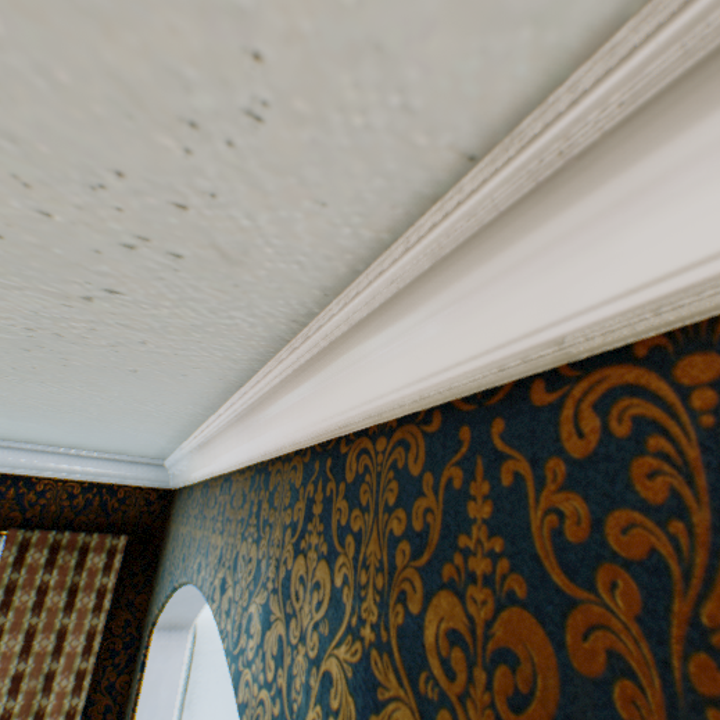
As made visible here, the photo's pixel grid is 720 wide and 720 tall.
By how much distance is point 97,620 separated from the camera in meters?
3.23

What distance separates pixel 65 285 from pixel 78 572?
3245 mm

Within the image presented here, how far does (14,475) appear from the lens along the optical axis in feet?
11.0

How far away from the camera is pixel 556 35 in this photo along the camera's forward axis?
1.22 feet

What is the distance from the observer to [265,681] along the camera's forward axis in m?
1.03

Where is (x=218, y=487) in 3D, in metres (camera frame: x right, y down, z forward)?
(-0.65, 0.60, 2.09)

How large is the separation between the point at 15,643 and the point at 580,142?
416 cm

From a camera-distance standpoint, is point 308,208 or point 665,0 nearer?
point 665,0

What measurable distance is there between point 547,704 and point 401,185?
573 millimetres

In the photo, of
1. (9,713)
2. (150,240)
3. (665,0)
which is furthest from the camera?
(9,713)

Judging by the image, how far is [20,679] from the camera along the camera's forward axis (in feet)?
9.75

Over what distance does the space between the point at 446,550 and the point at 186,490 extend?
289cm

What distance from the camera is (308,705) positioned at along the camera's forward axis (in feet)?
2.68

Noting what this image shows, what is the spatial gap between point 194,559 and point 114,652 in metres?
1.89

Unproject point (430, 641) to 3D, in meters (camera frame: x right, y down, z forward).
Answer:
(0.09, 0.37, 0.56)

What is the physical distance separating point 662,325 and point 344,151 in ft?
1.23

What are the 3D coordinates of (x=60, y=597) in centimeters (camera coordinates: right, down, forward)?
(-209, 167, 318)

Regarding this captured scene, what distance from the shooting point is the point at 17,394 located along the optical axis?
184 cm

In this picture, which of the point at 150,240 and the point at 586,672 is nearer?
the point at 586,672

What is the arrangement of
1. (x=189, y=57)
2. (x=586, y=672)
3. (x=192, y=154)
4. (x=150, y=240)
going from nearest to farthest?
(x=586, y=672) < (x=189, y=57) < (x=192, y=154) < (x=150, y=240)

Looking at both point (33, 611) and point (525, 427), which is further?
point (33, 611)

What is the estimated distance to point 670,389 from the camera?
14.6 inches

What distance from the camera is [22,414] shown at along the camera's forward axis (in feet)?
7.34
